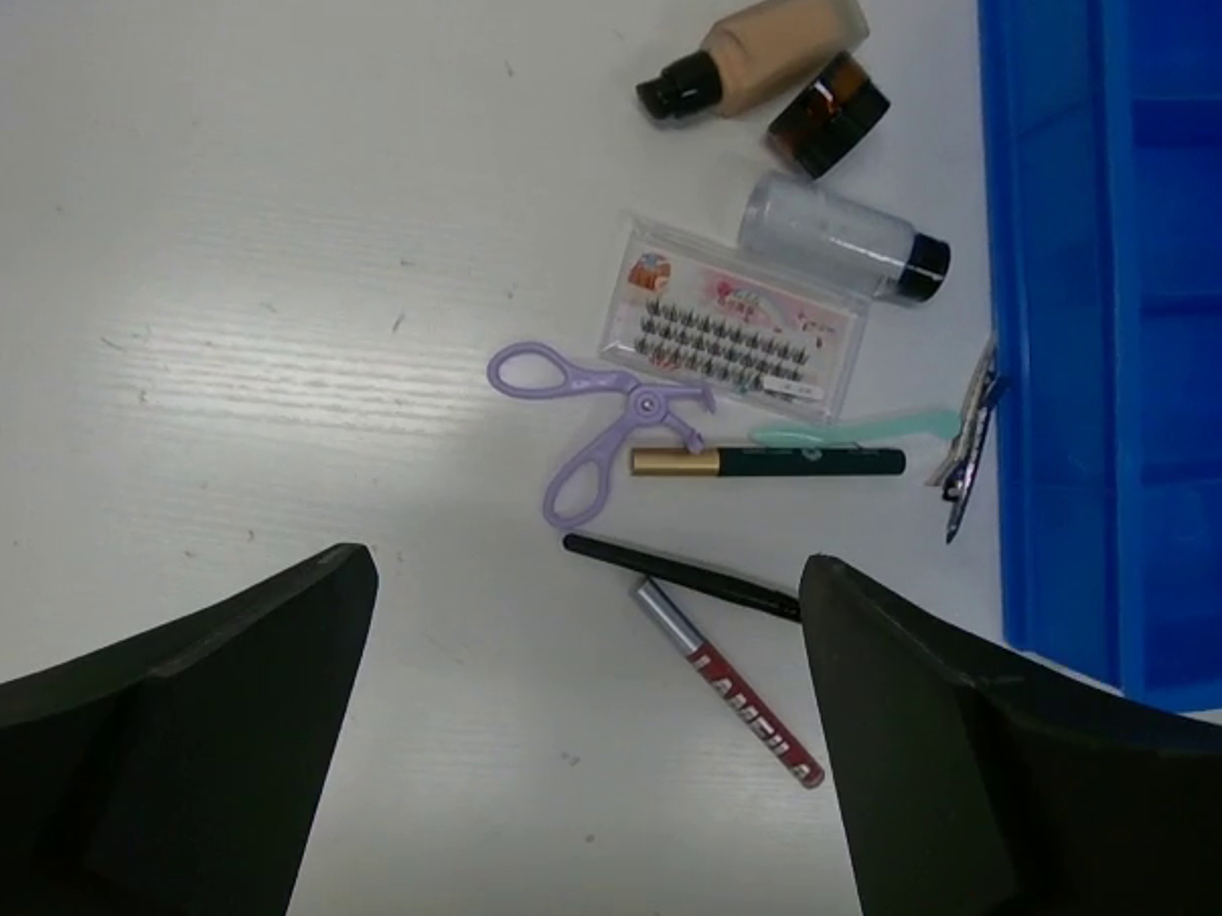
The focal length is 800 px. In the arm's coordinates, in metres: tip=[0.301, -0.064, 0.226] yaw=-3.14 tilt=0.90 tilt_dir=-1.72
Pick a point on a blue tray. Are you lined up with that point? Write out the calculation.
Blue tray: at (1121, 86)
Where the gripper would land if lowered straight down: (513, 514)
Offset right in the picture ≈ 0.227 m
Offset up in the picture ≈ 0.170 m
Picture right, in the arm's axes = (cos(yaw), sin(yaw)) = (cos(-3.14), sin(-3.14)) = (-1.000, -0.002)
Picture up, in the arm's axes = (-sin(yaw), cos(yaw)) = (0.002, -1.000)
Move = offset right * picture right + offset up * picture up = 0.227 * (-1.000, -0.002) + 0.170 * (0.002, -1.000) = (-0.227, -0.170) m
Target = tip + move = (0.301, -0.064) + (-0.227, -0.170) = (0.074, -0.234) m
Length of the move = sqrt((-0.227)^2 + (-0.170)^2) = 0.284 m
Lined up (within 0.02 m)? 0.284 >= 0.02, so no
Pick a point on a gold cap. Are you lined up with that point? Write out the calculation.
Gold cap: at (651, 461)
Where the gripper would land if lowered straight down: (513, 514)
Offset right in the picture ≈ 0.060 m
Offset up in the picture ≈ 0.024 m
Picture right, in the arm's axes = (cos(yaw), sin(yaw)) = (cos(-3.14), sin(-3.14)) = (-1.000, -0.002)
Picture up, in the arm's axes = (-sin(yaw), cos(yaw)) = (0.002, -1.000)
Move = offset right * picture right + offset up * picture up = 0.060 * (-1.000, -0.002) + 0.024 * (0.002, -1.000) = (-0.060, -0.024) m
Target = tip + move = (0.301, -0.064) + (-0.060, -0.024) = (0.241, -0.088) m
Length of the move = sqrt((-0.060)^2 + (-0.024)^2) = 0.065 m
Lined up (within 0.02 m)? 0.065 >= 0.02, so no
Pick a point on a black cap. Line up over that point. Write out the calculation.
Black cap: at (688, 86)
Where the gripper would land if lowered straight down: (513, 514)
Offset right in the picture ≈ 0.070 m
Offset up in the picture ≈ 0.184 m
Picture right, in the arm's axes = (cos(yaw), sin(yaw)) = (cos(-3.14), sin(-3.14)) = (-1.000, -0.002)
Picture up, in the arm's axes = (-sin(yaw), cos(yaw)) = (0.002, -1.000)
Move = offset right * picture right + offset up * picture up = 0.070 * (-1.000, -0.002) + 0.184 * (0.002, -1.000) = (-0.070, -0.184) m
Target = tip + move = (0.301, -0.064) + (-0.070, -0.184) = (0.231, -0.248) m
Length of the move = sqrt((-0.070)^2 + (-0.184)^2) = 0.197 m
Lined up to begin with (within 0.02 m)? 0.197 >= 0.02, so no
